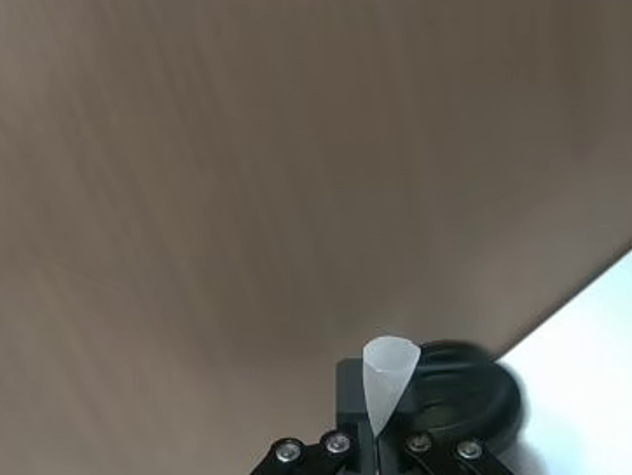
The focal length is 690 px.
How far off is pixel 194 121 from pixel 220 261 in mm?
80

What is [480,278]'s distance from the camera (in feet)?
1.694

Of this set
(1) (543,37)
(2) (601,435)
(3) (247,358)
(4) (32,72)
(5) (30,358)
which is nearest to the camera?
(4) (32,72)

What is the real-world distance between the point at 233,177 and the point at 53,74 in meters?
0.107

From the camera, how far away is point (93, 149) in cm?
33.7

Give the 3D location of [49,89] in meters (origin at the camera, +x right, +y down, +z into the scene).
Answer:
(-0.122, -0.068, 0.320)

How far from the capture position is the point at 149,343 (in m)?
0.377

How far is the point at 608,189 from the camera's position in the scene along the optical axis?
58.3cm

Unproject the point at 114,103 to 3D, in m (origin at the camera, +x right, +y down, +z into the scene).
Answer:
(-0.098, -0.065, 0.338)

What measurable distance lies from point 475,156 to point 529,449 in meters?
0.205

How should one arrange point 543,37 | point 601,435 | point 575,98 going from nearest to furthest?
point 601,435 < point 543,37 < point 575,98

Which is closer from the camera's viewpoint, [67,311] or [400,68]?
[67,311]

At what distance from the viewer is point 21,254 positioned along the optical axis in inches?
12.99

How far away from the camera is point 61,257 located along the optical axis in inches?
13.44

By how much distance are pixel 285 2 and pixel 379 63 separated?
74 mm

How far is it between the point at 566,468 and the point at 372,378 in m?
0.327

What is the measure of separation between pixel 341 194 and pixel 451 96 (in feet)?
0.349

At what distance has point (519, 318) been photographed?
1.812ft

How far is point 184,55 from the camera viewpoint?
13.84 inches

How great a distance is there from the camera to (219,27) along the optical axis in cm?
35.9

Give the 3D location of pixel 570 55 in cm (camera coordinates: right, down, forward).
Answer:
(19.5, -14.0, 51.5)

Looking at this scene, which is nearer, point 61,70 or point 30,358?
point 61,70

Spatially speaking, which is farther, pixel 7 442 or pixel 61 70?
pixel 7 442
